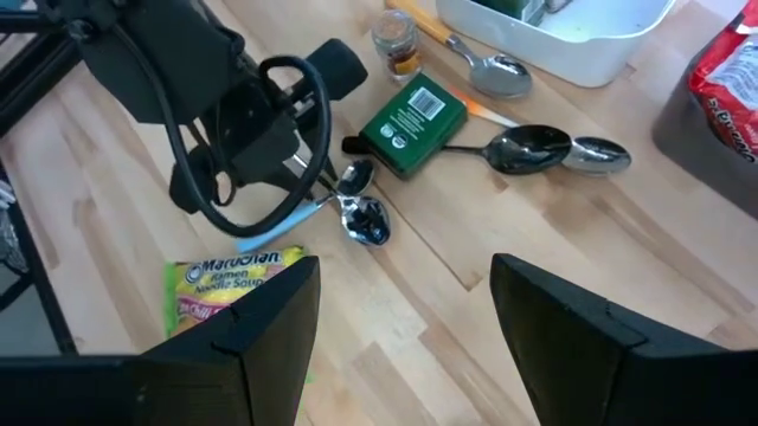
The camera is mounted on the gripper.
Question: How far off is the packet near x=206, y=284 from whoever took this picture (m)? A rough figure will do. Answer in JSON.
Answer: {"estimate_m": 0.35}

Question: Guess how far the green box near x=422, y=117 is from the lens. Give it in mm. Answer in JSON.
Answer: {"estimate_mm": 334}

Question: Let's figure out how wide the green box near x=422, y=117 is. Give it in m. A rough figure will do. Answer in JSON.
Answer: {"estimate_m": 0.08}

